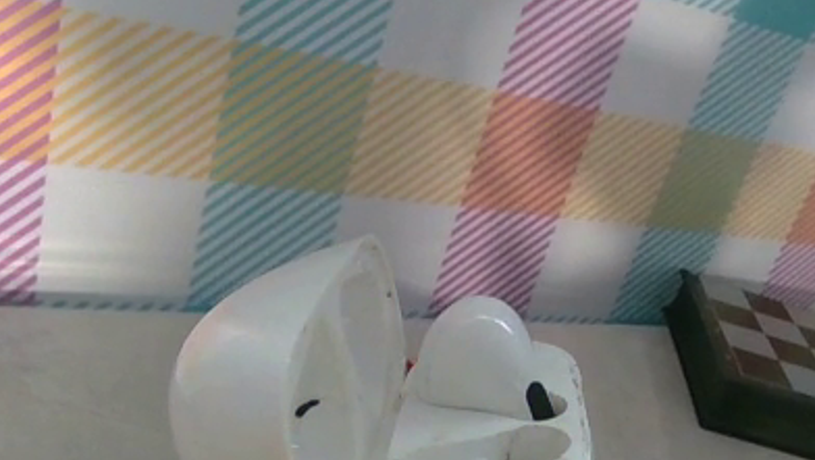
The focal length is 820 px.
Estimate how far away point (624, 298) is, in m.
0.707
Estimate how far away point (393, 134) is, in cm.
53.3
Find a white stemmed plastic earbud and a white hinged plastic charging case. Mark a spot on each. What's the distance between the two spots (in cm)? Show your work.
White stemmed plastic earbud: pixel (472, 367), depth ≈ 8.5 cm
White hinged plastic charging case: pixel (321, 452), depth ≈ 7.0 cm
Gap in the image plane ≈ 1.4 cm
Depth gap = 8.5 − 7.0 = 1.5 cm
Distance = √(gap in the image plane² + depth gap²) = √(1.4² + 1.5²) = 2.1 cm
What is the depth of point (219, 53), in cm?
46.0
